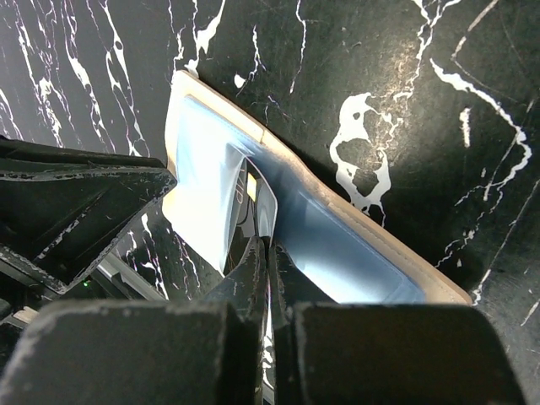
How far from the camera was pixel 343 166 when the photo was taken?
4.95 inches

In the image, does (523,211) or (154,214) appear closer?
(523,211)

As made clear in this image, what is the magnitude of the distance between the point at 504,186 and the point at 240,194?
10.8 centimetres

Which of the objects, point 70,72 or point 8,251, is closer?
point 8,251

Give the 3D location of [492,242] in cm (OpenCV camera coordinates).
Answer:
(6.8, 1.1, 10.2)

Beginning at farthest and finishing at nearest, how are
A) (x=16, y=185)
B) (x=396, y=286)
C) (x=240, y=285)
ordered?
(x=16, y=185) → (x=396, y=286) → (x=240, y=285)

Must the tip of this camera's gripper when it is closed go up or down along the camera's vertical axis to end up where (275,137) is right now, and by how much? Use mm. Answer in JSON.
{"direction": "up", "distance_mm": 49}

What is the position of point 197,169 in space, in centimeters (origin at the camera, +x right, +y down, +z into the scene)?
(-4.2, -2.0, 18.3)

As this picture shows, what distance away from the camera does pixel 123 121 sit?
22.0 centimetres

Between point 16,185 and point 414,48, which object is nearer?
point 414,48

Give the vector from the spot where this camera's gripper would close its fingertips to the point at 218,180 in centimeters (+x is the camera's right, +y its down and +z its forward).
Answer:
(-2.7, -3.3, 2.6)

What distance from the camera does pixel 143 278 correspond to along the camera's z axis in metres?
0.307

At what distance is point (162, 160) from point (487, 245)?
176mm

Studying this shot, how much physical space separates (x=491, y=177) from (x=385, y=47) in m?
0.050

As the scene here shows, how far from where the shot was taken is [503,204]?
0.096 m

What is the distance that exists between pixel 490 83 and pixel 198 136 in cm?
12.8

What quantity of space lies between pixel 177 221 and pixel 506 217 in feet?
0.592

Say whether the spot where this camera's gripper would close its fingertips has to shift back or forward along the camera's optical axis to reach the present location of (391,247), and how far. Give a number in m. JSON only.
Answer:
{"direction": "back", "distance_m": 0.028}

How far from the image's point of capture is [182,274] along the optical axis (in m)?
0.249

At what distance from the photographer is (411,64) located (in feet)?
0.321

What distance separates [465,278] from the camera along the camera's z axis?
111 millimetres

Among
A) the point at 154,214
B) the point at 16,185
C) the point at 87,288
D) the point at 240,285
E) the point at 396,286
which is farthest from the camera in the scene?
the point at 87,288

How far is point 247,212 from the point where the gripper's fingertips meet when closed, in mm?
24

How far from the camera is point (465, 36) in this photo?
0.286 ft

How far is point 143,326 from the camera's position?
33 mm

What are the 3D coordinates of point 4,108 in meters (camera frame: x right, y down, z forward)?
(-0.318, -0.115, 0.386)

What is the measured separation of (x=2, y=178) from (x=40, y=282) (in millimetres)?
51
